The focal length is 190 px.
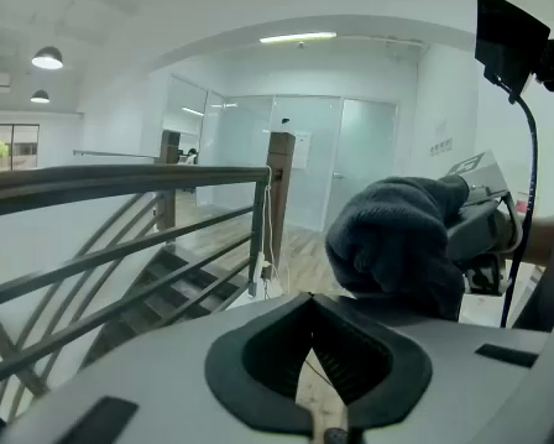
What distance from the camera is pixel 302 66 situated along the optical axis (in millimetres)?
2583

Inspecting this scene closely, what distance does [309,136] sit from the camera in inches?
112.42

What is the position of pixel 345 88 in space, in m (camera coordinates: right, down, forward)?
(1.036, -2.145, 2.408)

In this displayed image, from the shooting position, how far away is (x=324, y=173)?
9.465 feet

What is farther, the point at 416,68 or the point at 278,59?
the point at 278,59

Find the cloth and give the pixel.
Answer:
(395, 241)

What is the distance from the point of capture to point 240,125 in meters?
3.39

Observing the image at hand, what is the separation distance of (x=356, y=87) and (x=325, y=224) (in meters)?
2.35

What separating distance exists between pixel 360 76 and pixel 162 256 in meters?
3.73

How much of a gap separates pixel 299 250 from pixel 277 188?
1308 mm

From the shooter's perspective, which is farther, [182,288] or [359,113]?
[359,113]

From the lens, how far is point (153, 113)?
239.7 cm

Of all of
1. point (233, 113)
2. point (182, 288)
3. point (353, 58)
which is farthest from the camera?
point (233, 113)

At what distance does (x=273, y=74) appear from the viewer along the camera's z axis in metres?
2.85

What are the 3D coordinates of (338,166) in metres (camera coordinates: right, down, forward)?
(0.972, -0.898, 2.799)

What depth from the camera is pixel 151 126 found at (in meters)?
2.44

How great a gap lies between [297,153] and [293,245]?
1.54 m

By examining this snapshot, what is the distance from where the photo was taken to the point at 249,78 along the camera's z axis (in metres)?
3.06

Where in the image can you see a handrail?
[87, 184]
